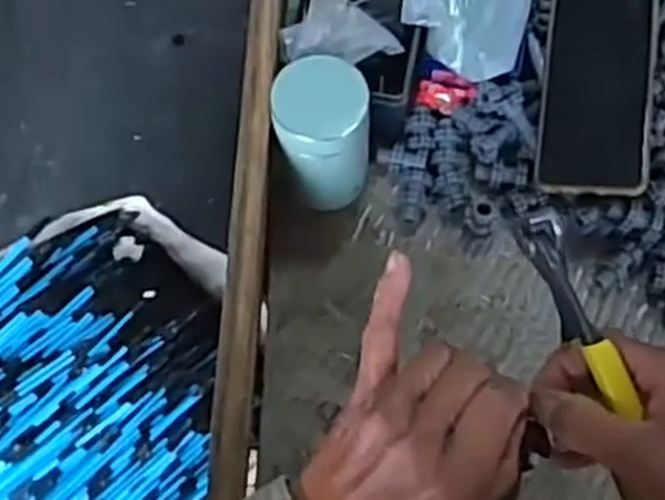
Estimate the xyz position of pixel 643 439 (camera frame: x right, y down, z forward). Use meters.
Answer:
(0.124, 0.075, 0.348)

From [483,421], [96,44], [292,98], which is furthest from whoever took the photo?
[96,44]

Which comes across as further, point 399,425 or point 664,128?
point 664,128

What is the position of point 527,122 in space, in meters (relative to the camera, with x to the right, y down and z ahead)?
(0.141, -0.092, 0.630)

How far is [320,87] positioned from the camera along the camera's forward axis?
0.57m

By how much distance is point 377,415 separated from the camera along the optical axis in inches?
13.94

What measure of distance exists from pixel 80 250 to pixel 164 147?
759mm

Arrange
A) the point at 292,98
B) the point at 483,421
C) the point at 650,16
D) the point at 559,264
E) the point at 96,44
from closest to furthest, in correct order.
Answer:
the point at 483,421 < the point at 559,264 < the point at 292,98 < the point at 650,16 < the point at 96,44

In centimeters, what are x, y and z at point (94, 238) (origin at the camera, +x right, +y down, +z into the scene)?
(-19.9, -1.0, 74.5)

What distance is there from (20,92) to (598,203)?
46.46 inches

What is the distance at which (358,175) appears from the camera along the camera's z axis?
631 millimetres

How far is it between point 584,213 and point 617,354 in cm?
25.8

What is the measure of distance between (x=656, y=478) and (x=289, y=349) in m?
0.31

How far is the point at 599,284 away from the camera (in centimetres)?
62.3

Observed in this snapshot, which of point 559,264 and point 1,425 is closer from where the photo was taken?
point 559,264

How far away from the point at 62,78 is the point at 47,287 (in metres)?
0.91

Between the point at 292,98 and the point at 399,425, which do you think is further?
the point at 292,98

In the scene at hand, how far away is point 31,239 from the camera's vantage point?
711mm

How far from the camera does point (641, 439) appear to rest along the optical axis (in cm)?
34.9

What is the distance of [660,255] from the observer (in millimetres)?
616

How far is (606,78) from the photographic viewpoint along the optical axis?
24.63 inches

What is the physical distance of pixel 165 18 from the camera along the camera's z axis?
5.004ft
